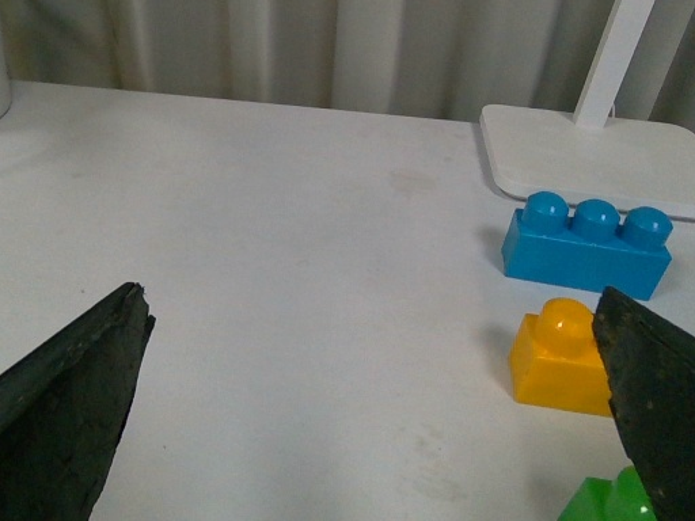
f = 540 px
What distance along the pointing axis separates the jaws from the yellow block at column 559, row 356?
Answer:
about 11.7 cm
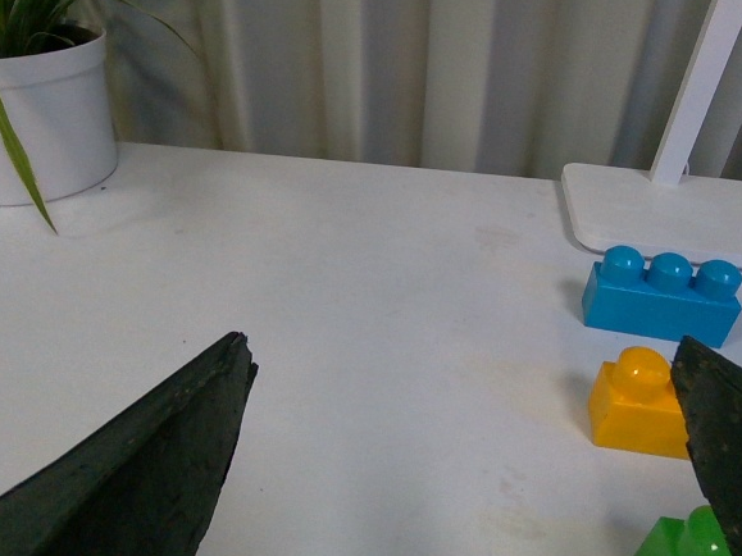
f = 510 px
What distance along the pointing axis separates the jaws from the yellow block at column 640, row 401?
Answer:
about 11.7 cm
